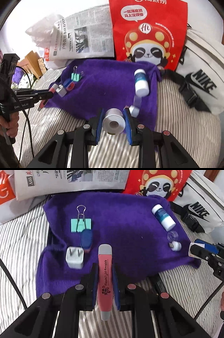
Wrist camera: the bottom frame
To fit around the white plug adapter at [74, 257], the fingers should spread 2.8 centimetres.
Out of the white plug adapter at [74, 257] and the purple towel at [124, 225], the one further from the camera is the purple towel.
